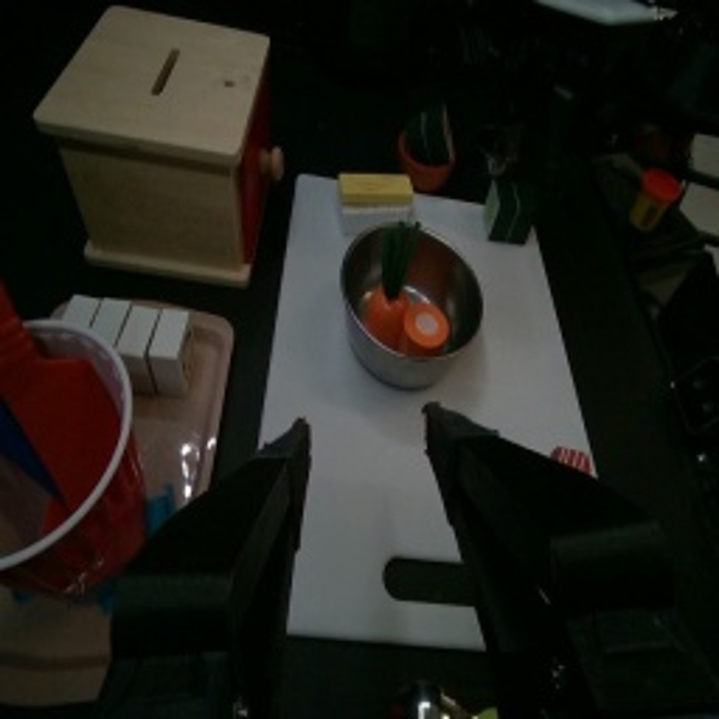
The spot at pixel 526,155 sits 0.526 m from the camera.
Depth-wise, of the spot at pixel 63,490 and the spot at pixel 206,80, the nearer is the spot at pixel 63,490.
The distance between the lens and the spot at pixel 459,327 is 0.359 m.
